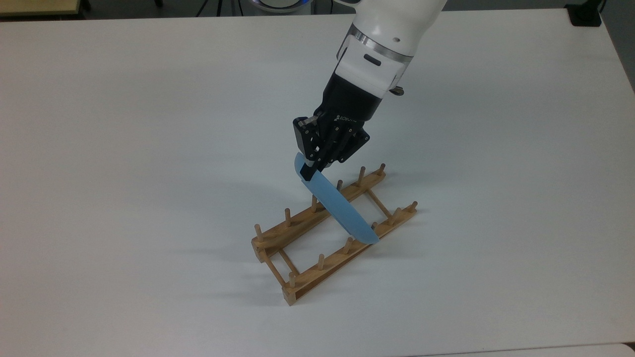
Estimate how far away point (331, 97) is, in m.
0.570
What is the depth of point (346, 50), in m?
0.498
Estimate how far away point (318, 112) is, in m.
0.589
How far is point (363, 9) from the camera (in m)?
0.527
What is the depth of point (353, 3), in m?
0.538
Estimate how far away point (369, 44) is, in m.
0.518
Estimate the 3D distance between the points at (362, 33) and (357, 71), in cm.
6.1
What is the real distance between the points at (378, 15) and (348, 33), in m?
0.048
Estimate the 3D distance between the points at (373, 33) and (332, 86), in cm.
8.8
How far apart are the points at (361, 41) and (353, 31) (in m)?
0.023
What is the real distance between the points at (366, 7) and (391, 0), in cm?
3.8
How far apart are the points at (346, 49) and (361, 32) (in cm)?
4.1
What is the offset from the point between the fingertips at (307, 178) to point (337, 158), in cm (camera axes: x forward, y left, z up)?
-1.5, -4.4, 2.8
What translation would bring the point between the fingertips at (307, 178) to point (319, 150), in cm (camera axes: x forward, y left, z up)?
-4.7, -1.8, 3.9
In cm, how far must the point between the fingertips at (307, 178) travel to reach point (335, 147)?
6.9
